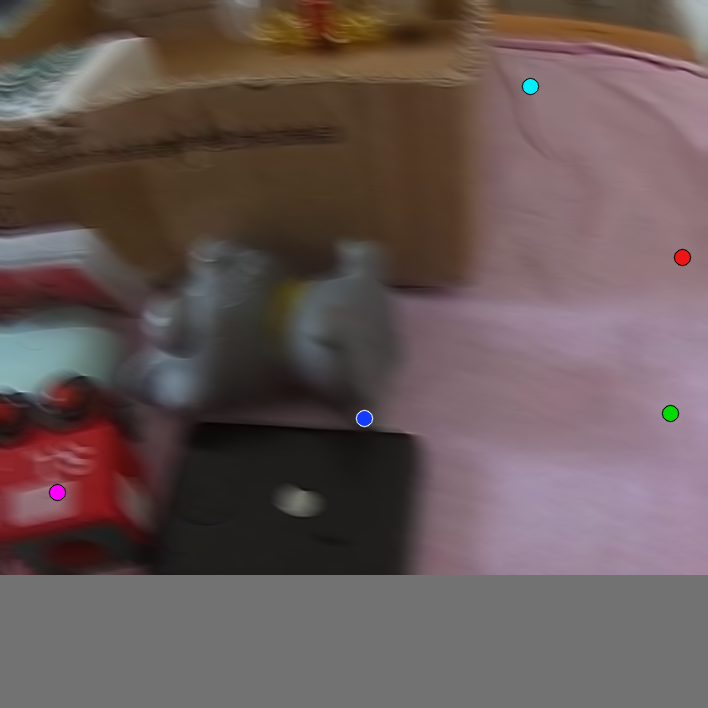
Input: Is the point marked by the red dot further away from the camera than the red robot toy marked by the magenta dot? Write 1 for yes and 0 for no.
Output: 1
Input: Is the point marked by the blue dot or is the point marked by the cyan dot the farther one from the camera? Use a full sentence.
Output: From the camera's viewpoint, the farther of the point marked by the blue dot and the point marked by the cyan dot is the point marked by the cyan dot.
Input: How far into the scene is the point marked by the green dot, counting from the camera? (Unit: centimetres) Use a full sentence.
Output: From the viewpoint of this photo, the point marked by the green dot is 17.8 centimetres away.
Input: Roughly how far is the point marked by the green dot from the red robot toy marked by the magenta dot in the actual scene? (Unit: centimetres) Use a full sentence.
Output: The point marked by the green dot and the red robot toy marked by the magenta dot are 17.3 centimetres apart.
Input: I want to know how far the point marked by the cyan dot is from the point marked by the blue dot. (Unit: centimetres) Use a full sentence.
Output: In the real scene, the point marked by the cyan dot and the point marked by the blue dot are separated by 22.7 centimetres, point to point.
